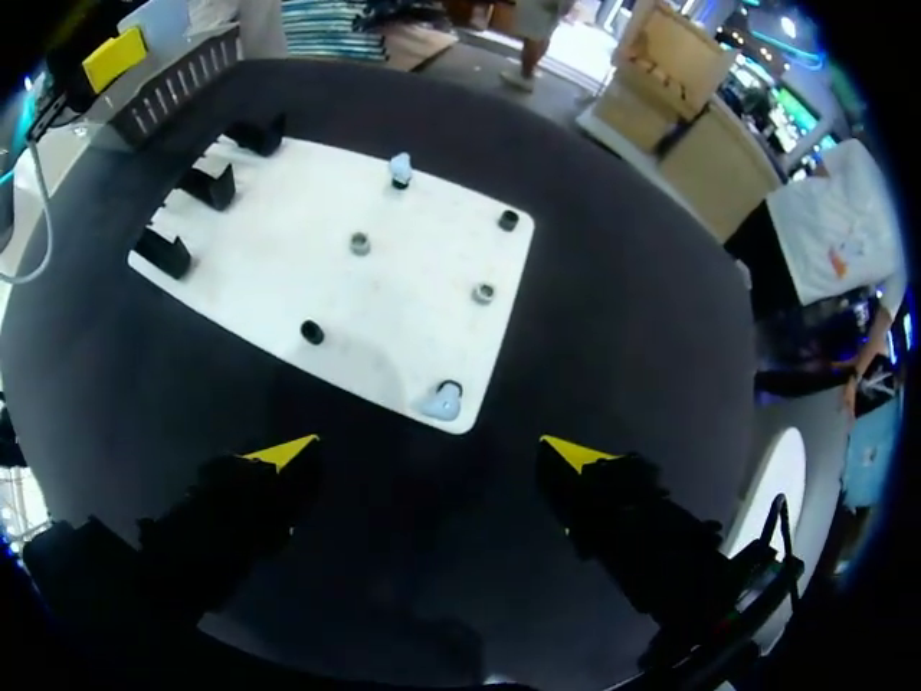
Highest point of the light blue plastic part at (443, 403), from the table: 0.039m.
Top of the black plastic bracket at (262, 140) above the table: 0.037m.
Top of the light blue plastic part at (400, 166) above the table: 0.037m.
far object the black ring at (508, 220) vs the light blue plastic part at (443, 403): The black ring.
